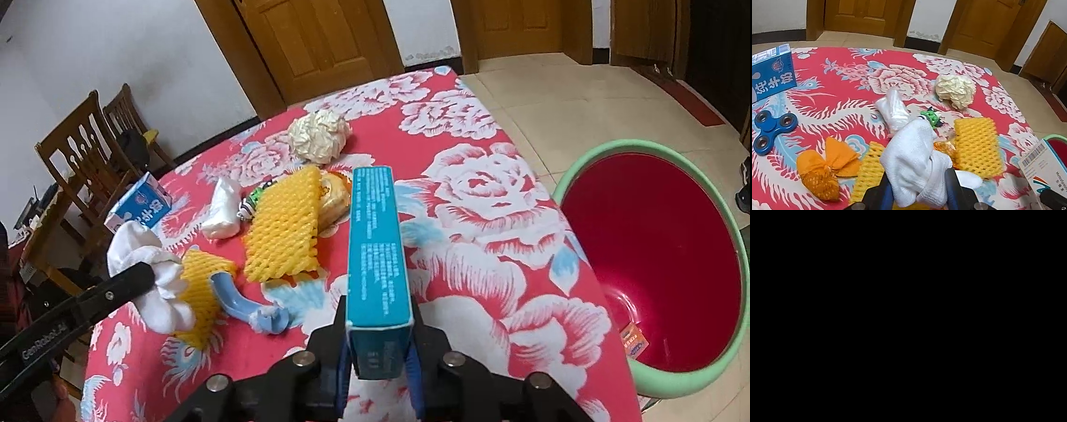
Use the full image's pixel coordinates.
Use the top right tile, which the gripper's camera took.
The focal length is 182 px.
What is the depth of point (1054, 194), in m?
0.154
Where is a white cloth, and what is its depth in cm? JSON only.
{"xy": [915, 164], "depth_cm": 10.5}
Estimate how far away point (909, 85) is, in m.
0.308
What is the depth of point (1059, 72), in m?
2.039
